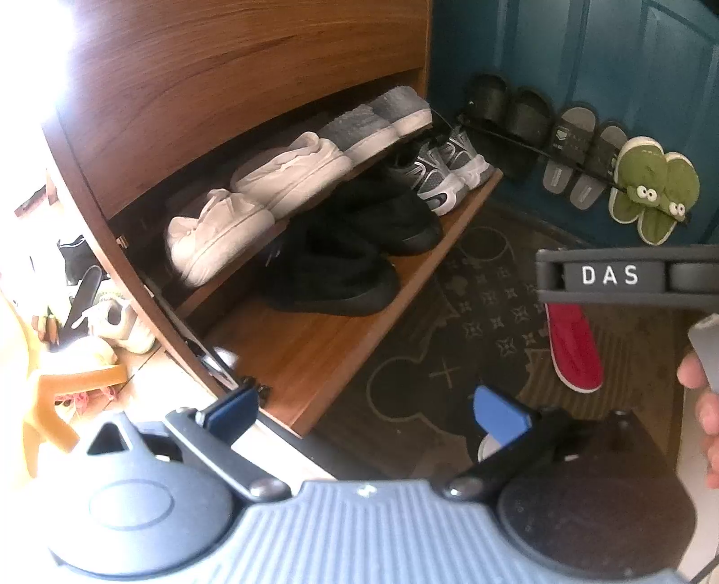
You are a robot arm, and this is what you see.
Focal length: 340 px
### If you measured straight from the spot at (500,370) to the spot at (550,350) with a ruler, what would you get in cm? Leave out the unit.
12.3

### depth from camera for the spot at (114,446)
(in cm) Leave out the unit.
7.3

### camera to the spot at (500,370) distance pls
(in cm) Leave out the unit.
55.9

